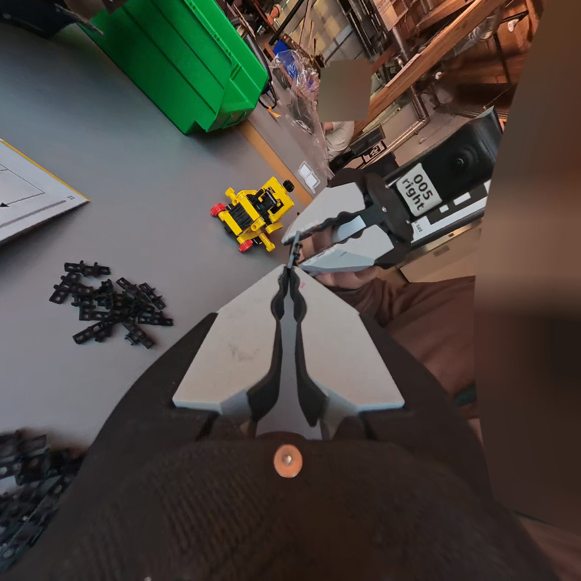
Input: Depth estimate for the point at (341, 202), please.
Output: 182 mm
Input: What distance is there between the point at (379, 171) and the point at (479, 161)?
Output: 1778 mm
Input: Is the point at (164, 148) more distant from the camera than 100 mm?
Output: Yes
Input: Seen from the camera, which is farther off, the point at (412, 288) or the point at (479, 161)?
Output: The point at (412, 288)
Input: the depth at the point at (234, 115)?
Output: 354 mm
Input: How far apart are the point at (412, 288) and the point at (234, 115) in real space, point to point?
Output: 399 mm
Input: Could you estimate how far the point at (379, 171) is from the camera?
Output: 1720 mm
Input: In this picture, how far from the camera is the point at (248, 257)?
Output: 282 mm
